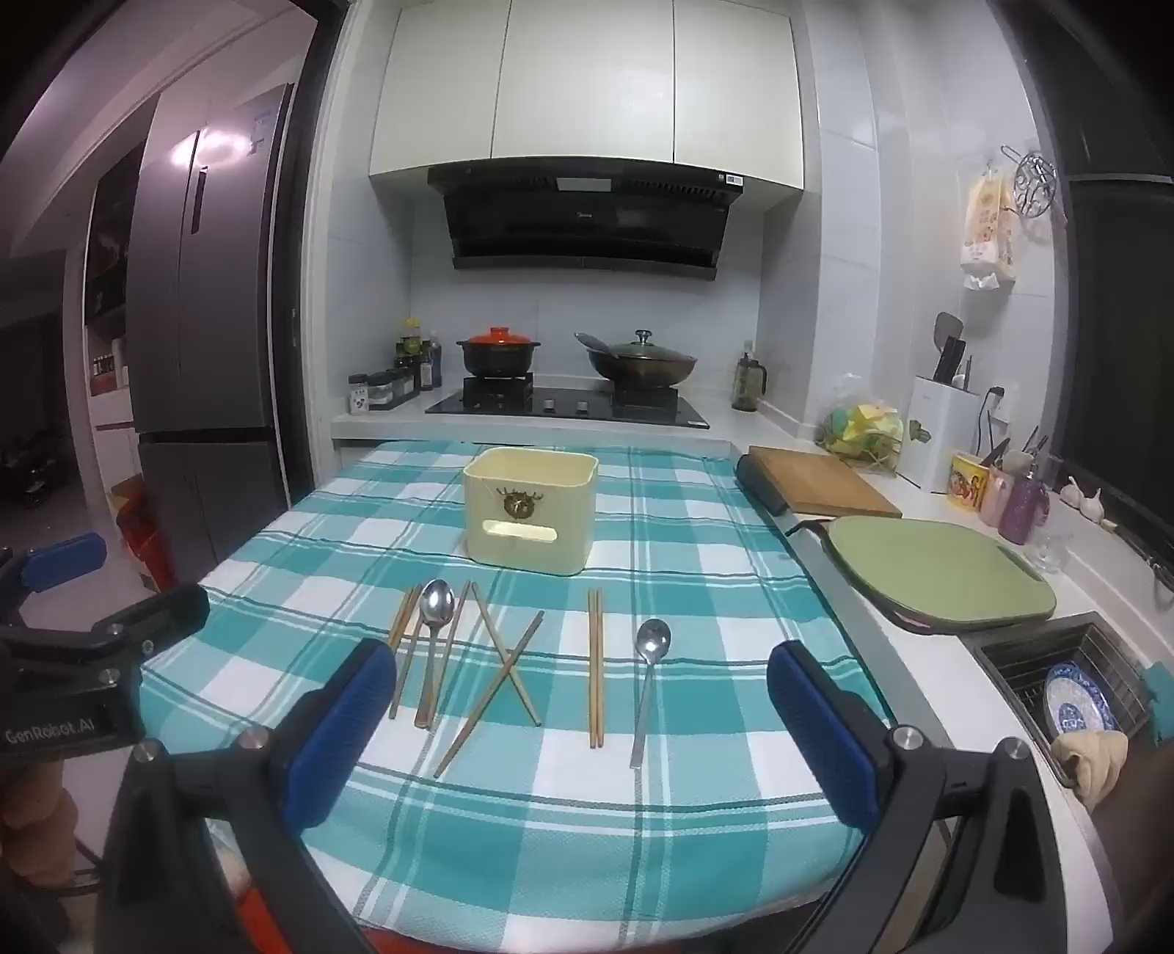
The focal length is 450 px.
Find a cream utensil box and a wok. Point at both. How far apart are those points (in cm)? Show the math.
Cream utensil box: pixel (527, 498), depth ≈ 53.6 cm
Wok: pixel (642, 362), depth ≈ 113.9 cm
Offset in the image plane ≈ 43.5 cm
Depth offset = 113.9 - 53.6 = 60.3 cm
Distance = sqrt(offset in the image plane^2 + depth offset^2) = sqrt(43.5^2 + 60.3^2) = 74.4 cm
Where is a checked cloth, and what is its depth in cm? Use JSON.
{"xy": [540, 842], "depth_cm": 24.7}
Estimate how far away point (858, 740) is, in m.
0.067
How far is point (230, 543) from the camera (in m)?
1.173
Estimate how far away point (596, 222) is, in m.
1.185
